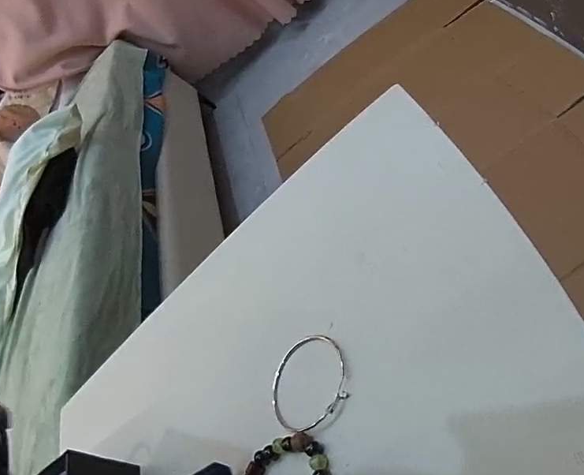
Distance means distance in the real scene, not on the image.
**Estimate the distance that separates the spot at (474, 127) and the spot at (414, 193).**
about 68.8cm

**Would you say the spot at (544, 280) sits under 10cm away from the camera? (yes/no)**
no

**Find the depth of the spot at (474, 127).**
about 84.7cm

